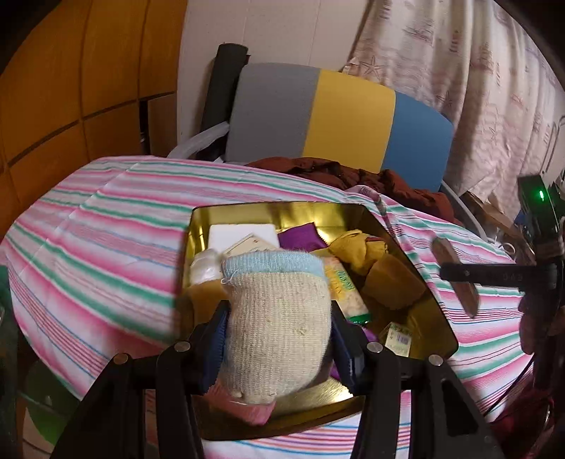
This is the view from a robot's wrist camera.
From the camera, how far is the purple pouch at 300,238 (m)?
around 0.289 metres
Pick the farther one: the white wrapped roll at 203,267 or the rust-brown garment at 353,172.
the rust-brown garment
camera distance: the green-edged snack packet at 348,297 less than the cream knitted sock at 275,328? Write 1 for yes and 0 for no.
0
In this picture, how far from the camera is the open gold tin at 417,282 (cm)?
around 21.5 centimetres
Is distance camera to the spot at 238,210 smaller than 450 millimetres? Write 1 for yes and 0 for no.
1
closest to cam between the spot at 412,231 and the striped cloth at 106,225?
the striped cloth at 106,225
